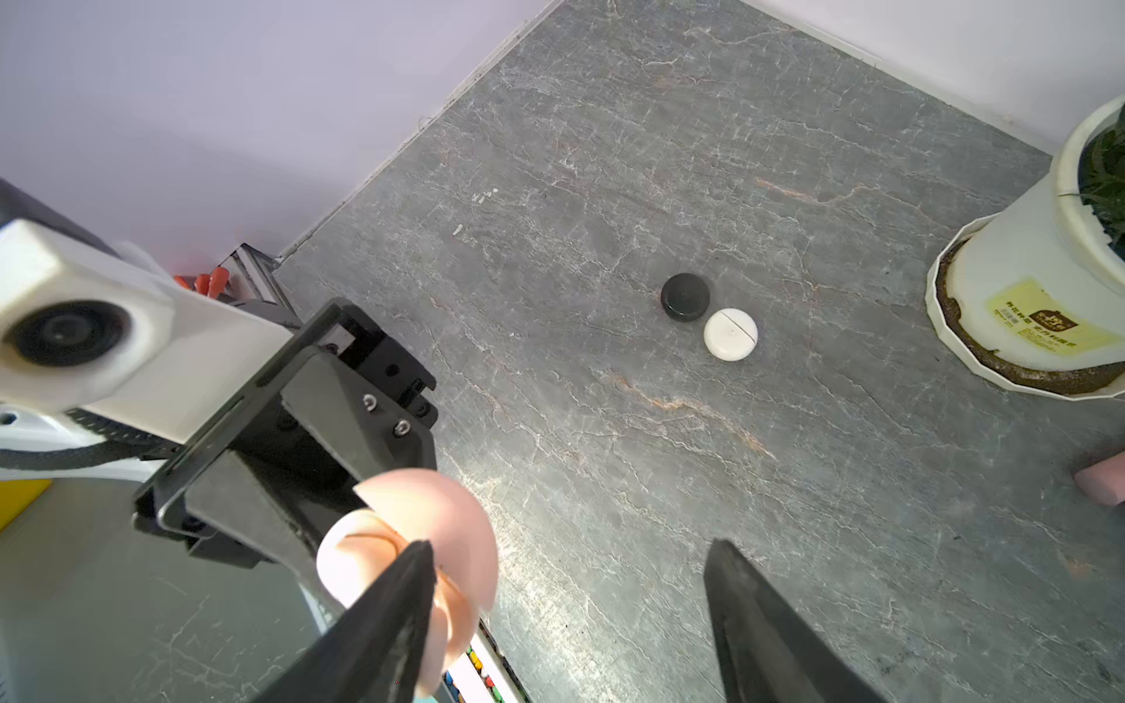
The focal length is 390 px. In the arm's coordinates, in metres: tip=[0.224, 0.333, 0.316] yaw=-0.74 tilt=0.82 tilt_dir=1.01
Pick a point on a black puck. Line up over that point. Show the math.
Black puck: pixel (685, 297)
Where the gripper would land: (626, 511)
Offset right in the picture ≈ 0.070 m
Offset up in the picture ≈ 0.194 m
Picture right, in the arm's axes = (cos(yaw), sin(yaw)) = (cos(-0.74), sin(-0.74)) = (0.738, -0.674)
Picture up, in the arm's axes = (-sin(yaw), cos(yaw)) = (0.674, 0.738)
Move = offset right × picture right + offset up × picture up = 0.070 × (0.738, -0.674) + 0.194 × (0.674, 0.738) = (0.182, 0.096) m
Target = tip + move = (0.224, 0.333) + (0.182, 0.096) = (0.406, 0.429) m
Distance to move = √(0.182² + 0.096²) = 0.206 m
Lined up to begin with (within 0.02 m)? 0.206 ≥ 0.02, so no
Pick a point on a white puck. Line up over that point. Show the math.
White puck: pixel (730, 333)
Where the gripper would land: (626, 511)
Offset right in the picture ≈ 0.110 m
Offset up in the picture ≈ 0.154 m
Picture right, in the arm's axes = (cos(yaw), sin(yaw)) = (cos(-0.74), sin(-0.74)) = (0.738, -0.674)
Picture up, in the arm's axes = (-sin(yaw), cos(yaw)) = (0.674, 0.738)
Move = offset right × picture right + offset up × picture up = 0.110 × (0.738, -0.674) + 0.154 × (0.674, 0.738) = (0.185, 0.040) m
Target = tip + move = (0.224, 0.333) + (0.185, 0.040) = (0.409, 0.373) m
Distance to move = √(0.185² + 0.040²) = 0.189 m
Lined up to begin with (within 0.02 m)? 0.189 ≥ 0.02, so no
